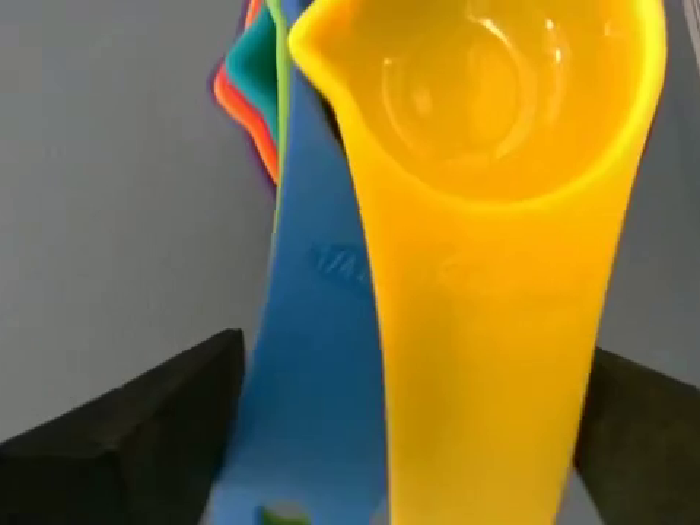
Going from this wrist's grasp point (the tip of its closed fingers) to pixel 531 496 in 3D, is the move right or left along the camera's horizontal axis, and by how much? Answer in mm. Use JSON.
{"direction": "right", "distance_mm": 20}

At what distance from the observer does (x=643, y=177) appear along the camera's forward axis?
146mm

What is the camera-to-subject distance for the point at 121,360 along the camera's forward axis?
0.143 metres

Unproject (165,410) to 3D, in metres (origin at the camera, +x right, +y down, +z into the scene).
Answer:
(-0.027, 0.022, 0.070)

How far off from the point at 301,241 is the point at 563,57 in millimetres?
48

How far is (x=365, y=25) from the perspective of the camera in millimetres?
67

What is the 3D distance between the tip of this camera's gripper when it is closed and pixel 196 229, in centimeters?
7.1

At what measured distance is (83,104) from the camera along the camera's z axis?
13.9 cm

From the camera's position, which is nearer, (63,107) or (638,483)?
(638,483)

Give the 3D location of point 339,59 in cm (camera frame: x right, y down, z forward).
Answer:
(-0.2, -2.8, 6.5)

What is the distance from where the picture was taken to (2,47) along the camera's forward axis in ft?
0.450

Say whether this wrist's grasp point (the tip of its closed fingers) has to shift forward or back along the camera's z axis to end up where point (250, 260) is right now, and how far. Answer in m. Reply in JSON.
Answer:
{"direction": "forward", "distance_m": 0.033}

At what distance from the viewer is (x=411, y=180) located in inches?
2.53

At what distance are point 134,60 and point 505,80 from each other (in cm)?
11.4

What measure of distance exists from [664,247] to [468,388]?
0.114 metres

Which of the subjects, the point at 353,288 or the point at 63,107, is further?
the point at 63,107

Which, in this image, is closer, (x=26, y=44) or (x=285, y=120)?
(x=285, y=120)

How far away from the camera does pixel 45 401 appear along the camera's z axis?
143 mm

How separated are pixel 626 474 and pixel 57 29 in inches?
6.99

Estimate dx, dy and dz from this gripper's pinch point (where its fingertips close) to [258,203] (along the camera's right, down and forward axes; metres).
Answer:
(-0.037, -0.038, 0.032)

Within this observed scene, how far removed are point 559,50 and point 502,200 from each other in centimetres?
2.5

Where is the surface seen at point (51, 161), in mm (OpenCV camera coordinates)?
(-88, -30, 139)

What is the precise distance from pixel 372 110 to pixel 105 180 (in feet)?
0.345

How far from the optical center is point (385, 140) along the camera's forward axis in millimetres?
67

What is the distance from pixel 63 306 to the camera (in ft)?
0.464
